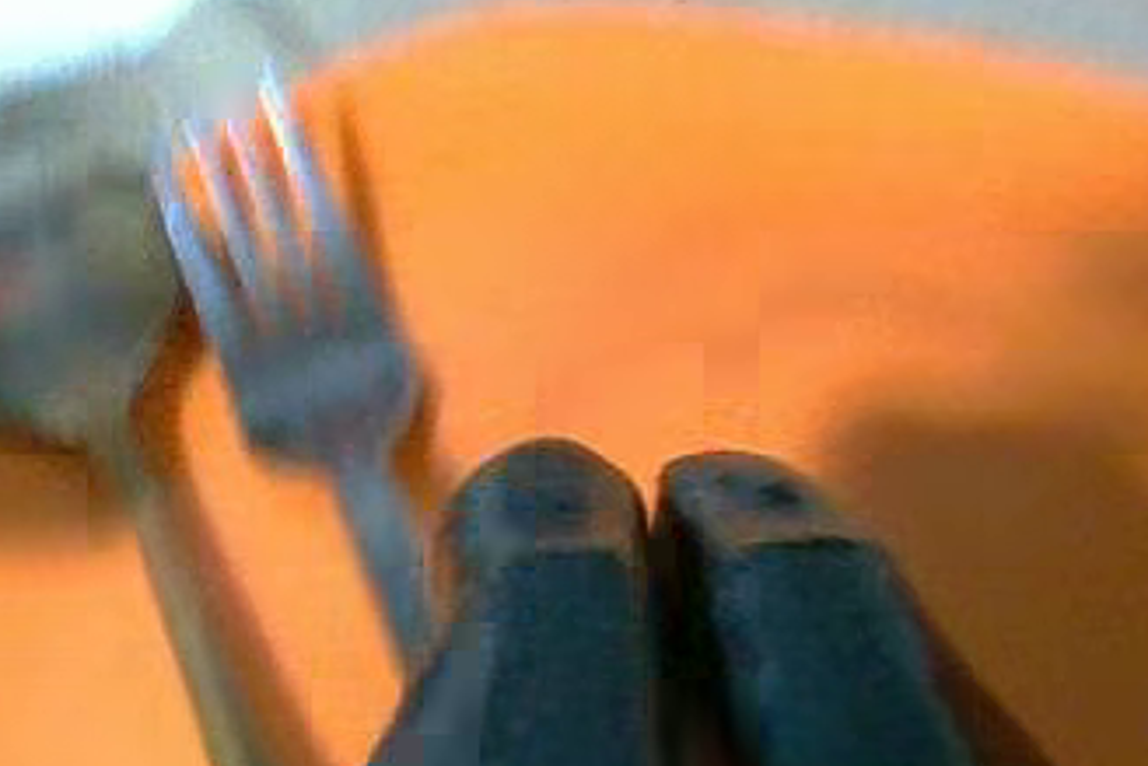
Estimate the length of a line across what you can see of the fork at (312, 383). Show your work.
True span: about 2.4 cm
Endpoints: (237, 413), (410, 346)
Span in pixels = sqrt((410 - 237)^2 + (413 - 346)^2) = 186 px
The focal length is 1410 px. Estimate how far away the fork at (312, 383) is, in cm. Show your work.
Depth = focal length * true span / span in pixels = 1410 * 2.4 / 186 = 18.2 cm
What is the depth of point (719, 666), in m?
0.07
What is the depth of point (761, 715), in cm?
6.7
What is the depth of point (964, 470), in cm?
15.6
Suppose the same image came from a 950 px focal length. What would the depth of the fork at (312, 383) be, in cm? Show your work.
Depth = focal length * true span / span in pixels = 950 * 2.4 / 186 = 12.3 cm
